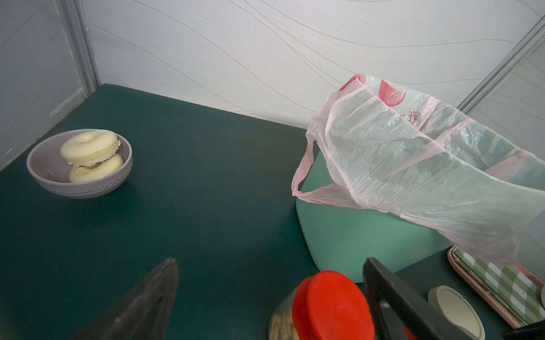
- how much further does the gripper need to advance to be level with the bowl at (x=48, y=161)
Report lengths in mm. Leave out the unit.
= 176
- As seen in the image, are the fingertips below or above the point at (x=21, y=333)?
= above
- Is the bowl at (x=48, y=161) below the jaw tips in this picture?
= no
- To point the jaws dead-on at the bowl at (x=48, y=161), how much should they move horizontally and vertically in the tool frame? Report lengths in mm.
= 306 to the left, then 28 down
